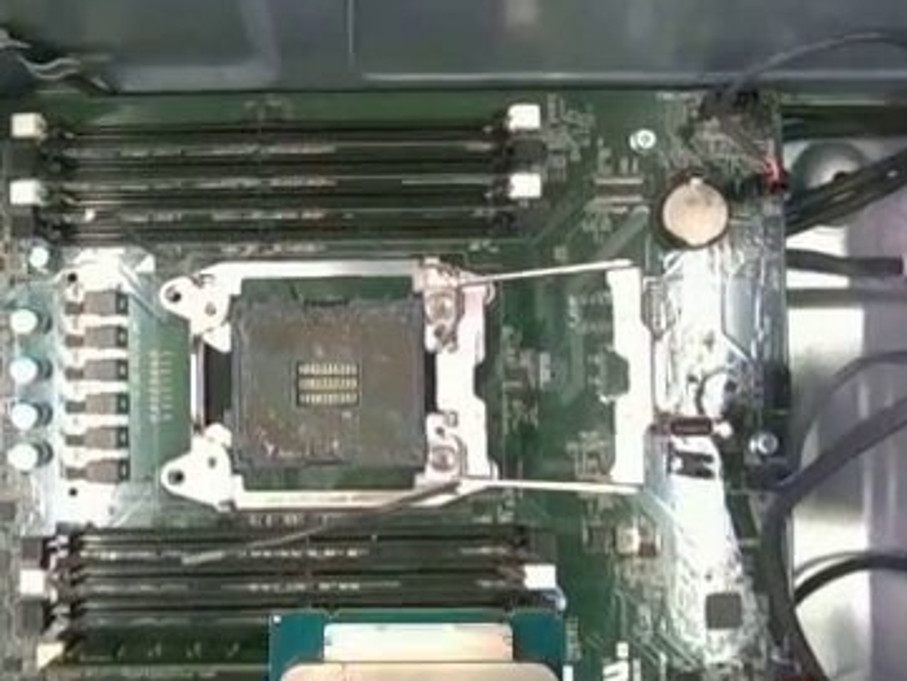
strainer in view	No
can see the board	Yes
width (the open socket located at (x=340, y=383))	3.4 inches
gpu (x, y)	Not in frame
